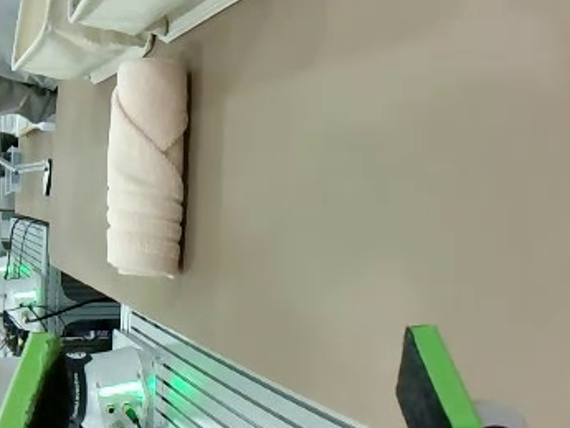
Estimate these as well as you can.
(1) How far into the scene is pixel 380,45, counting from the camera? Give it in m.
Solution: 0.357
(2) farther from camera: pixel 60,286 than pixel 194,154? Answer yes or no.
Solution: yes
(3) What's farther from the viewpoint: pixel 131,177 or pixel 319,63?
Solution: pixel 131,177
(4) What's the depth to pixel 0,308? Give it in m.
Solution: 1.995
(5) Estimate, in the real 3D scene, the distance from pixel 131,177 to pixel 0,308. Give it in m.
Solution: 1.729
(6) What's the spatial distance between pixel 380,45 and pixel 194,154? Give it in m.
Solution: 0.265
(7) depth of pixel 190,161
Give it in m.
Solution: 0.580
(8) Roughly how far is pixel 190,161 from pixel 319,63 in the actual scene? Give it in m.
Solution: 0.215
